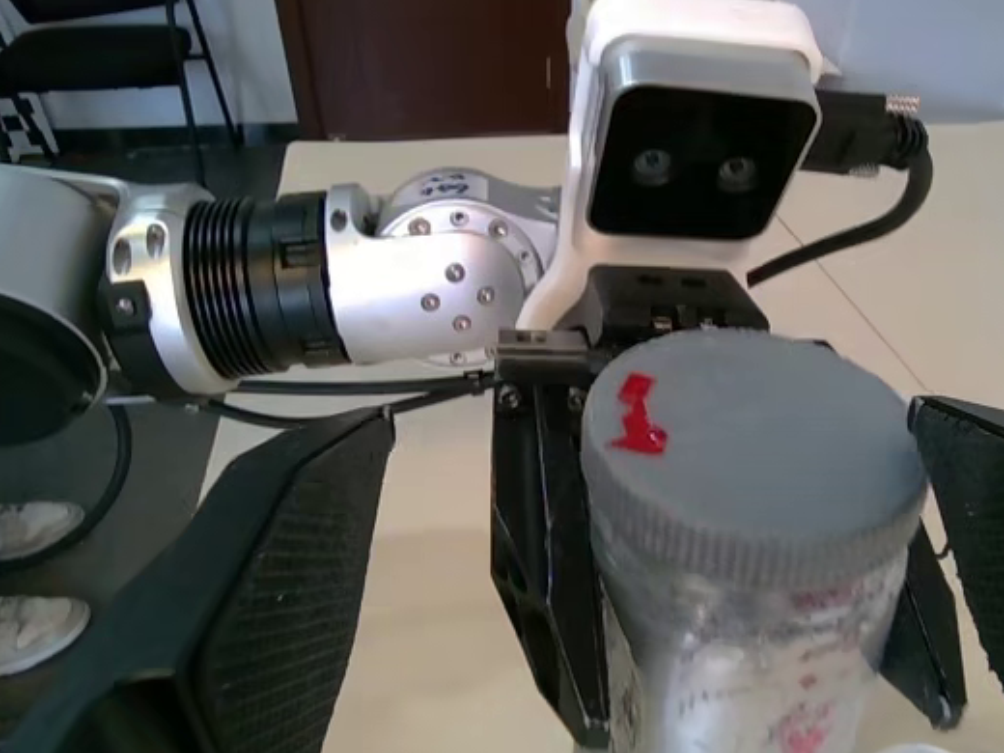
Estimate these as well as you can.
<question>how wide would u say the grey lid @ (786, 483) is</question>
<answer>4.5 cm</answer>
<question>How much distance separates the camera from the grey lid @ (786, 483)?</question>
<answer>9.5 cm</answer>
